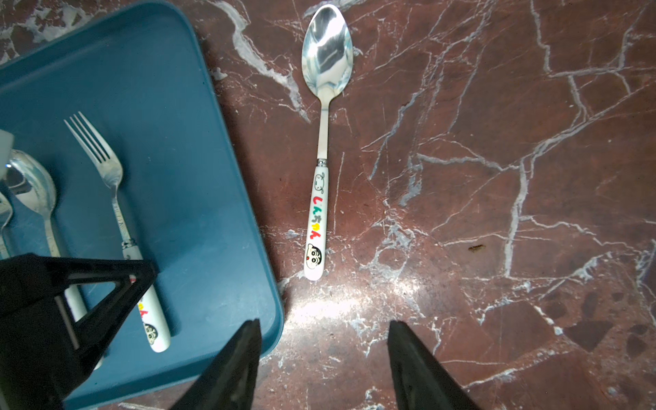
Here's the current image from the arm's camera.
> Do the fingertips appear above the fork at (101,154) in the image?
No.
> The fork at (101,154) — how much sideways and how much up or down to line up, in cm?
Left 18.2 centimetres, up 3.7 centimetres.
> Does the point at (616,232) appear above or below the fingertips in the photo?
Above.
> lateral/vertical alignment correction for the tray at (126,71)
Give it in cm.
Left 16.0 centimetres, up 9.3 centimetres.
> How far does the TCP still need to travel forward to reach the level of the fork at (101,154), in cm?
11.9 centimetres.
